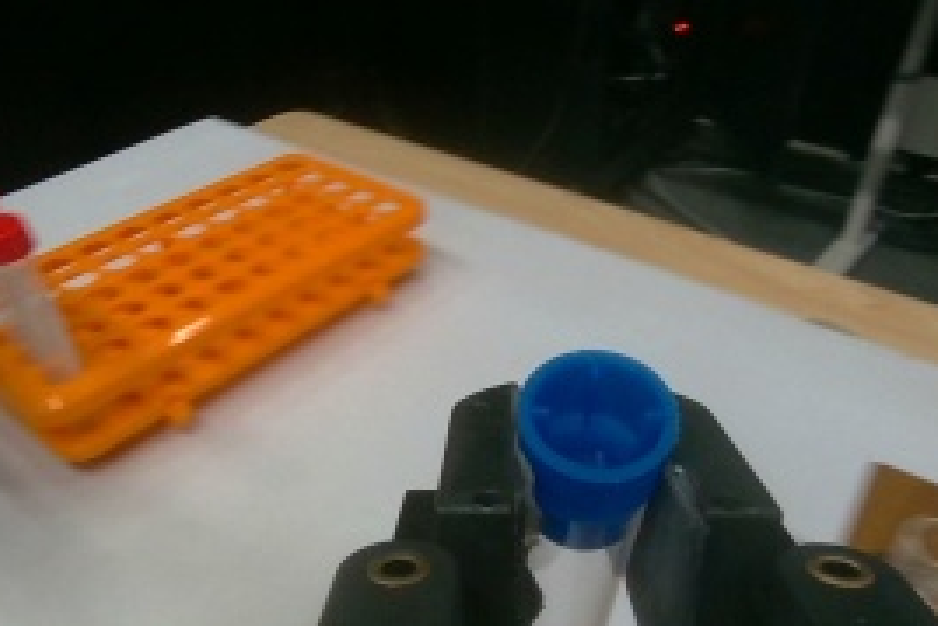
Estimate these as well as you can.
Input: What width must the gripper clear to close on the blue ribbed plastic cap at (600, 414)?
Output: 0.017 m.
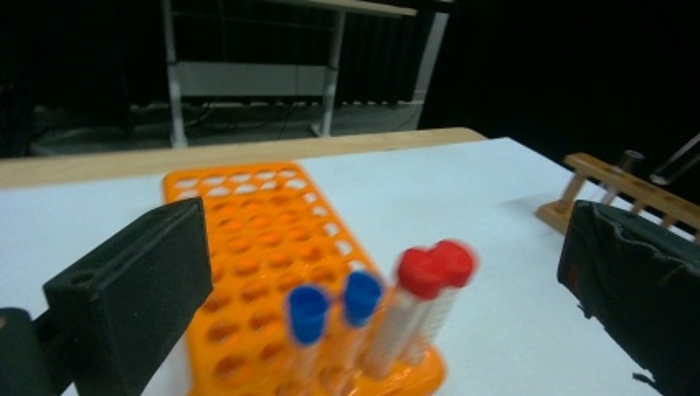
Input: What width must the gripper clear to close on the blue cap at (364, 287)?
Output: 0.013 m.
